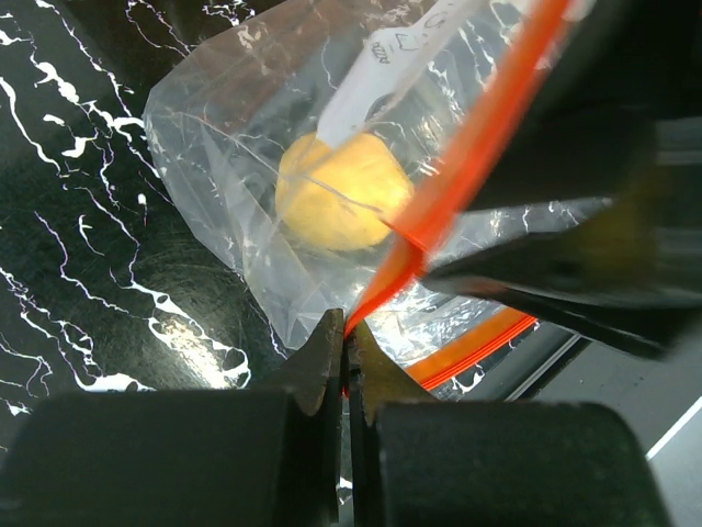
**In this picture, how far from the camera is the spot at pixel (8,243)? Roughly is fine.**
Close to 10 in.

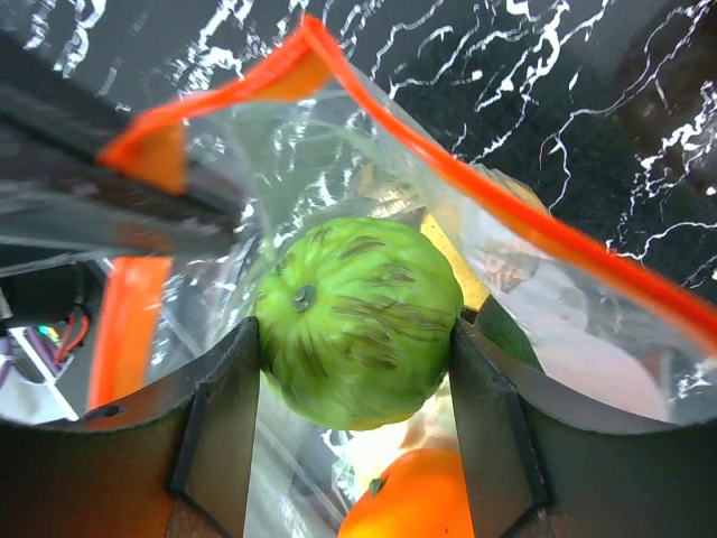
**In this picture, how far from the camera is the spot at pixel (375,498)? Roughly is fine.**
Close to 7 in.

